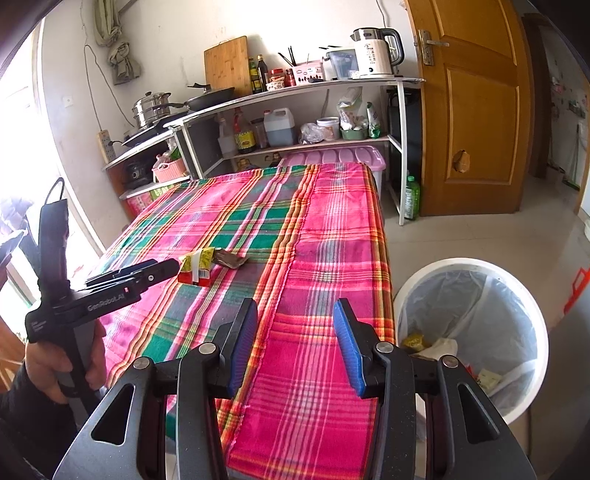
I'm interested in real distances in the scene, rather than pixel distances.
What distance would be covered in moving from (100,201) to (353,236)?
5.068ft

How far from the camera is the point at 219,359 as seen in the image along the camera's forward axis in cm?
7.3

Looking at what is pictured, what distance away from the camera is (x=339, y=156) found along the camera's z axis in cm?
109.1

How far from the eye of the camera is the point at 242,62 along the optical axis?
3.114ft

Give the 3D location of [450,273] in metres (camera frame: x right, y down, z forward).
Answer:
(0.225, 0.035, 0.269)

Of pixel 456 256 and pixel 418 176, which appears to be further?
pixel 418 176

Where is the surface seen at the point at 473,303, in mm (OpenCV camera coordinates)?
(287, 87, 271)

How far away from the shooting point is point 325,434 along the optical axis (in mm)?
122

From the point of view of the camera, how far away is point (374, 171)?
36.82 inches

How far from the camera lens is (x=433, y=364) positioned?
6.8cm

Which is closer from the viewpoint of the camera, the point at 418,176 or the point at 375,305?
the point at 375,305

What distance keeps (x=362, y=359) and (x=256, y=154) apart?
130.9cm

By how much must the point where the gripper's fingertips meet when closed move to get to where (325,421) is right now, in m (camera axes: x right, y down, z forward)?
(0.022, 0.091, 0.001)

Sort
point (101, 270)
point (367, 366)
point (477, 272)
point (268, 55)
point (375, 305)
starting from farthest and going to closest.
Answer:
point (268, 55) > point (101, 270) > point (477, 272) > point (375, 305) > point (367, 366)

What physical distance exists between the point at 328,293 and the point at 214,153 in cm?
124.4

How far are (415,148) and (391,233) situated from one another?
45.7cm

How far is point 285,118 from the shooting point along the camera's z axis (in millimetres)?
1073

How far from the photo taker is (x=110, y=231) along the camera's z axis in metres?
1.156

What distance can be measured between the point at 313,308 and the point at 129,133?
4.950 feet

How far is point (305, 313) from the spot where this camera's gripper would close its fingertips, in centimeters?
8.8

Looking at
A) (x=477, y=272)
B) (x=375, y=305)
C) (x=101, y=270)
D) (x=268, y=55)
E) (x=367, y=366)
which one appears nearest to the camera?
(x=367, y=366)

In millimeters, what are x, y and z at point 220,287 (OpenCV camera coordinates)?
(-89, 47, 264)

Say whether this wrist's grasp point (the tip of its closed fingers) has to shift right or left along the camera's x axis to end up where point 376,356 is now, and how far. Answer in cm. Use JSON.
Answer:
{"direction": "right", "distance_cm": 3.0}

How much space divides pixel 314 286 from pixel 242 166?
1271 millimetres

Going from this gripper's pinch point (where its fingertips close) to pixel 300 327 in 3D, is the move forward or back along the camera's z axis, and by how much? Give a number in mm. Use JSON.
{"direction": "forward", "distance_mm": 73}

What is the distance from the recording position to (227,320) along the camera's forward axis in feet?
0.730

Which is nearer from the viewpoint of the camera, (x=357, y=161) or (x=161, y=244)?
(x=161, y=244)
